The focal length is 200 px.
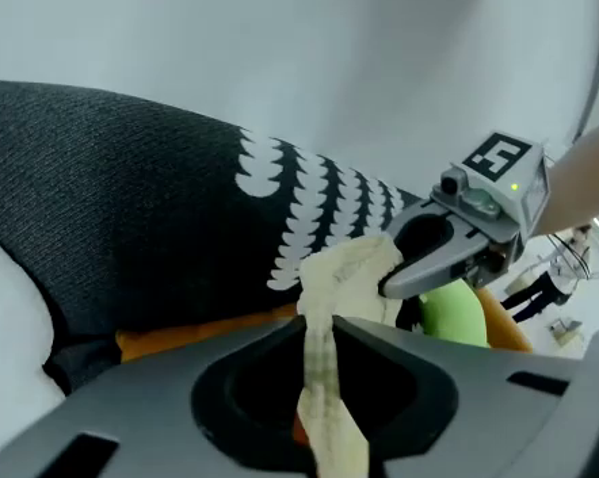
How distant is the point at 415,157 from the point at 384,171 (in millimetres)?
82

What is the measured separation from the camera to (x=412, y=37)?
168 millimetres

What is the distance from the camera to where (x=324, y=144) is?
0.850 ft

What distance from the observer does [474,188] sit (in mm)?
147

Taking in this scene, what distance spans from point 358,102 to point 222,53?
0.174 meters

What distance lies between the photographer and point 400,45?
0.176 metres

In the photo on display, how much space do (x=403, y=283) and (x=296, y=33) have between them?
258 mm

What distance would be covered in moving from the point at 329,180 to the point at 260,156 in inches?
3.75

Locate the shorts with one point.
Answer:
(336, 421)

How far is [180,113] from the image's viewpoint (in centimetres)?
15.6

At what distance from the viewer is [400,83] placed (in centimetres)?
22.0

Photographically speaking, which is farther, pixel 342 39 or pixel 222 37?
pixel 342 39

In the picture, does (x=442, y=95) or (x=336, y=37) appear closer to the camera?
(x=336, y=37)

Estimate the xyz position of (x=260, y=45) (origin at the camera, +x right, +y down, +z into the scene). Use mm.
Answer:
(-42, -186, 147)

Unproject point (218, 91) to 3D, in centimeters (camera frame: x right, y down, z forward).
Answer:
(-8.4, -14.6, 16.8)

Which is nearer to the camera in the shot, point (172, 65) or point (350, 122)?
point (172, 65)

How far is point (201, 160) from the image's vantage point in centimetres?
16.7

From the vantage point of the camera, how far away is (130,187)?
0.475 ft
